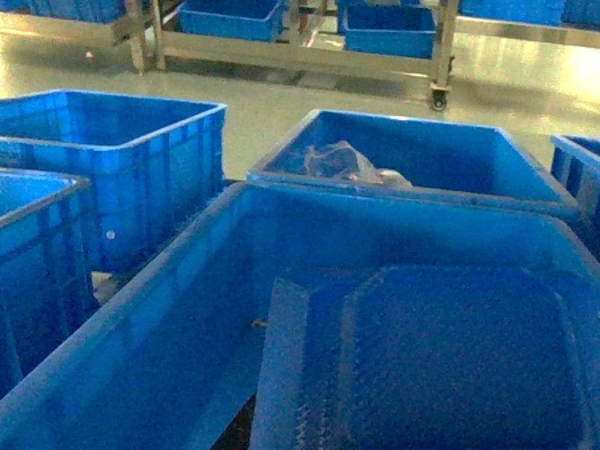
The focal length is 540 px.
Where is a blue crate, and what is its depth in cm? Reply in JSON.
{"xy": [506, 183], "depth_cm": 83.2}
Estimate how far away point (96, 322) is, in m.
0.278
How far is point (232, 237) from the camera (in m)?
0.487
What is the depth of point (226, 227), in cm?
46.5
